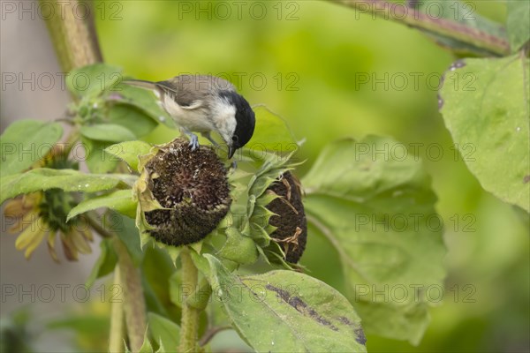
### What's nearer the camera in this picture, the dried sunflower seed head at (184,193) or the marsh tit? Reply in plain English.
The dried sunflower seed head is the nearer one.

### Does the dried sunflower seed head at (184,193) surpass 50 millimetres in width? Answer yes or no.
Yes

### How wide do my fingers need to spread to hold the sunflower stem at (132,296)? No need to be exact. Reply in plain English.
It measures about 14 millimetres.

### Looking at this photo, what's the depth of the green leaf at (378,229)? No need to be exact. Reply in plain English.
Estimated at 1128 millimetres.

